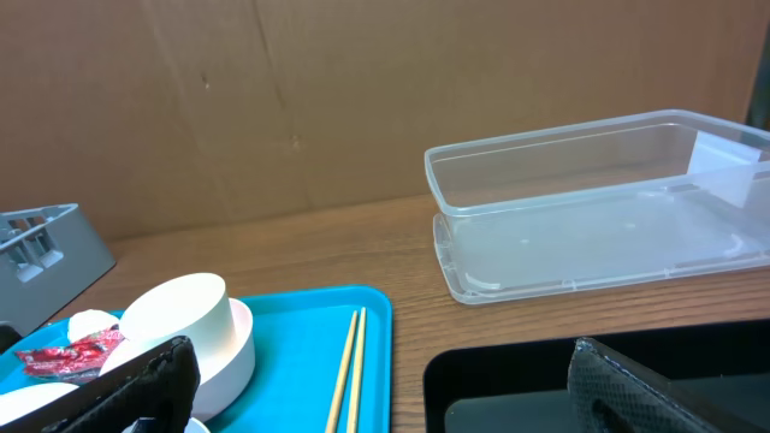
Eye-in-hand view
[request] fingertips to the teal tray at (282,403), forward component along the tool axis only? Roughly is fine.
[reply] ~0.15 meters
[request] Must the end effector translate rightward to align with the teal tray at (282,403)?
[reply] No
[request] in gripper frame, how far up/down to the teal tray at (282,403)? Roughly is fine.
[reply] Down 0.20 meters
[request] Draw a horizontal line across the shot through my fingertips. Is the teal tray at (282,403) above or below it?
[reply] Below
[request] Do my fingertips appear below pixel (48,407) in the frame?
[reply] No
